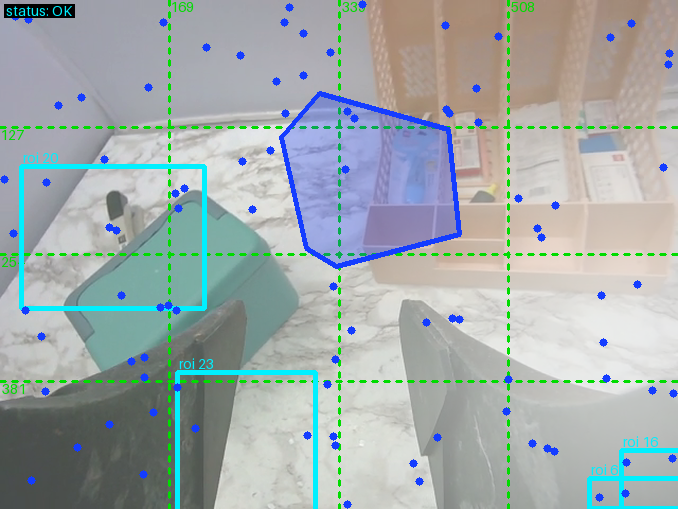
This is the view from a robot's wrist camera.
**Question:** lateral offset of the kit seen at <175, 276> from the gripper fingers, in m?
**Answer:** left: 0.168

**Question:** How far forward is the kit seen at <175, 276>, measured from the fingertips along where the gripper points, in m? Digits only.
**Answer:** 0.190

